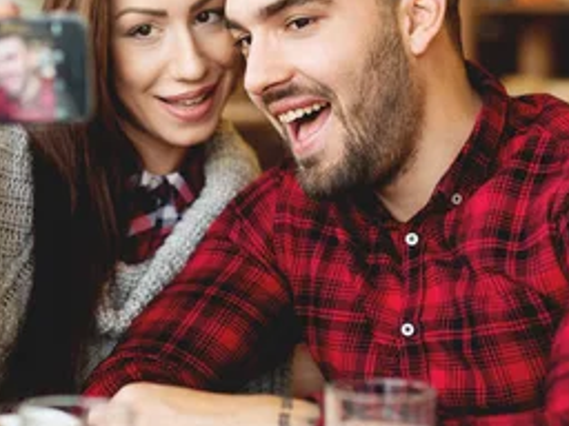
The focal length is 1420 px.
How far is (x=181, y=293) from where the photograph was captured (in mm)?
1772

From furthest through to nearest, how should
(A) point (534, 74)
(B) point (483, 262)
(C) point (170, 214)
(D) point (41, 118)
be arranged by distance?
(A) point (534, 74) → (C) point (170, 214) → (B) point (483, 262) → (D) point (41, 118)

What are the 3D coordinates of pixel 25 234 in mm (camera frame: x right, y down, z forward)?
(-326, 27, 1783)

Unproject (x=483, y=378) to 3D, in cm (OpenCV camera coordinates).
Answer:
(22, 19, 162)

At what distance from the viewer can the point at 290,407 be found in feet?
4.61

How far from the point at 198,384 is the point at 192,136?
0.36 meters

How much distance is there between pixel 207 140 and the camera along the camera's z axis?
2.02 meters

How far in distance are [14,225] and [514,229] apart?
0.61m

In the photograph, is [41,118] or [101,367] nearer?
[41,118]

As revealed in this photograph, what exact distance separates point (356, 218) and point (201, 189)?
0.31 metres

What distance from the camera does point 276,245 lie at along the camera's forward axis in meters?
1.82

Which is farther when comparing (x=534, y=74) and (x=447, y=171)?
(x=534, y=74)

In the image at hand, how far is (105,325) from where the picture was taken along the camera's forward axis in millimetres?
1833

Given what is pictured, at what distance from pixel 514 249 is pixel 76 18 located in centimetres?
71

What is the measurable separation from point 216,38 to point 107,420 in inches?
38.3

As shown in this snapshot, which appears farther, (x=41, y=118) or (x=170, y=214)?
(x=170, y=214)

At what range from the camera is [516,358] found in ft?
5.27

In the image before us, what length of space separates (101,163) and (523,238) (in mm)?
595

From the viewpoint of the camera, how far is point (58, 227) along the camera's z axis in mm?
1857

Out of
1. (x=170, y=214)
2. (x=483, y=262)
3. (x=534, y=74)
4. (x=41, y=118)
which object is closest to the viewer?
(x=41, y=118)

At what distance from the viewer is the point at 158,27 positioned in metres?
1.88

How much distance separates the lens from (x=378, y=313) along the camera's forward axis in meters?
1.70

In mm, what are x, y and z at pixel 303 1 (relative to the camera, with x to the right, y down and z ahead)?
(22, -249, 1662)
